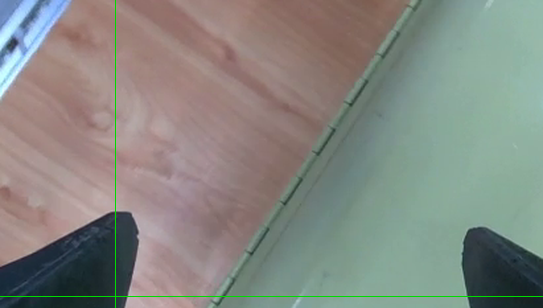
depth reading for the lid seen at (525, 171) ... 22.3 cm
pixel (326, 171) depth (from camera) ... 22.2 cm
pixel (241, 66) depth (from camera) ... 41.3 cm
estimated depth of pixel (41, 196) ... 40.7 cm
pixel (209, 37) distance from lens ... 41.3 cm
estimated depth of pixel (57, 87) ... 41.0 cm
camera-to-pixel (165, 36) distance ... 41.3 cm
